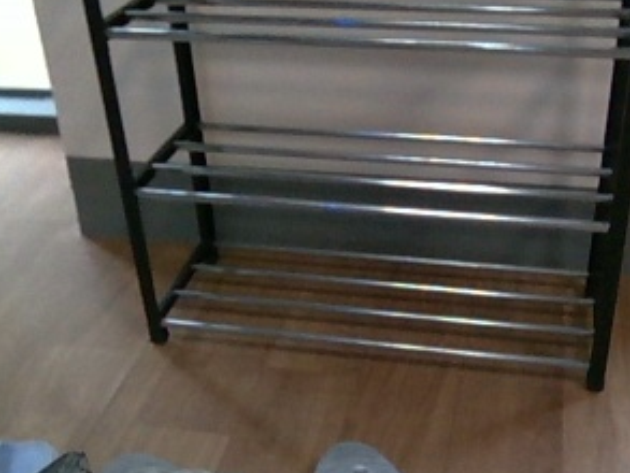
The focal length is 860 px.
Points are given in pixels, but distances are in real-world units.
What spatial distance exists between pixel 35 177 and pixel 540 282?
82.9cm

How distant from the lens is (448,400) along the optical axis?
0.886 metres

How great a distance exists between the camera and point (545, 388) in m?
0.895

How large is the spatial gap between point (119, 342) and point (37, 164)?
0.572 metres

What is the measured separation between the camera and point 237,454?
830 millimetres

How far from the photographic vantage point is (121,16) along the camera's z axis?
0.861 metres

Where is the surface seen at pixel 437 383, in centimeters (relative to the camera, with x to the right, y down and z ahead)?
(13.3, 15.9, 90.9)

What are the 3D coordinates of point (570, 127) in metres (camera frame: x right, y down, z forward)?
(0.296, -0.125, 0.980)

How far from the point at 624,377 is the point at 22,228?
0.854m

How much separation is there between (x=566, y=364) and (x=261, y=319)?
0.358 meters

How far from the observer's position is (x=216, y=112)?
108.2 centimetres

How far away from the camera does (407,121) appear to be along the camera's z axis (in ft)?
3.384

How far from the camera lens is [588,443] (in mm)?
814

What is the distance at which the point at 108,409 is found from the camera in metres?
0.899

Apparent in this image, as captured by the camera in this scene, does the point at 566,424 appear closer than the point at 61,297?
Yes

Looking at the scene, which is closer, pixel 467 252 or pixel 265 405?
pixel 265 405

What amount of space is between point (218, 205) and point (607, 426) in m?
0.580

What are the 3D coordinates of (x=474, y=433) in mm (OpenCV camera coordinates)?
(160, 197, 839)

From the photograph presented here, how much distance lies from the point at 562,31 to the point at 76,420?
24.63 inches

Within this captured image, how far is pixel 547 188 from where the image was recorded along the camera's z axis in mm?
1002
